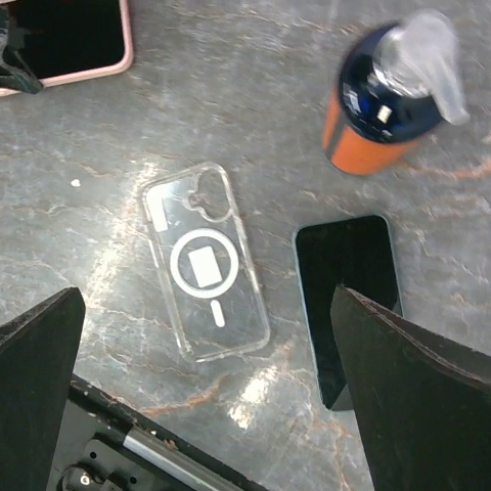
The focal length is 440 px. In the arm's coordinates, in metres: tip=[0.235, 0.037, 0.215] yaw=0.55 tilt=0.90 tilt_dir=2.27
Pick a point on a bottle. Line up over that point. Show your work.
Bottle: at (397, 94)
Spot straight below the gripper: (257, 268)
Error right in the image: about 0.073 m
Error up in the image: about 0.083 m
Image right, in the arm's axes = (cos(yaw), sin(yaw)) = (cos(0.55), sin(0.55)) = (0.853, 0.523)
Image up, in the arm's axes = (-sin(yaw), cos(yaw)) = (-0.523, 0.853)
Move = error right * image right + error up * image up = 0.073 * (0.853, 0.523) + 0.083 * (-0.523, 0.853) = (0.019, 0.109) m
Target = tip + move = (0.235, 0.037) + (0.019, 0.109) = (0.254, 0.146) m
Distance to move = sqrt(0.019^2 + 0.109^2) = 0.111 m
Lined up already (within 0.02 m)? 0.111 >= 0.02, so no
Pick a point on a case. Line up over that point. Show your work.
Case: at (210, 285)
Spot straight below the gripper: (257, 268)
Error right in the image: about -0.039 m
Error up in the image: about -0.014 m
Image right, in the arm's axes = (cos(yaw), sin(yaw)) = (cos(0.55), sin(0.55)) = (0.853, 0.523)
Image up, in the arm's axes = (-sin(yaw), cos(yaw)) = (-0.523, 0.853)
Move = error right * image right + error up * image up = -0.039 * (0.853, 0.523) + (-0.014) * (-0.523, 0.853) = (-0.026, -0.032) m
Target = tip + move = (0.235, 0.037) + (-0.026, -0.032) = (0.209, 0.005) m
Distance to move = sqrt((-0.026)^2 + (-0.032)^2) = 0.041 m
Lined up already (within 0.02 m)? 0.041 >= 0.02, so no
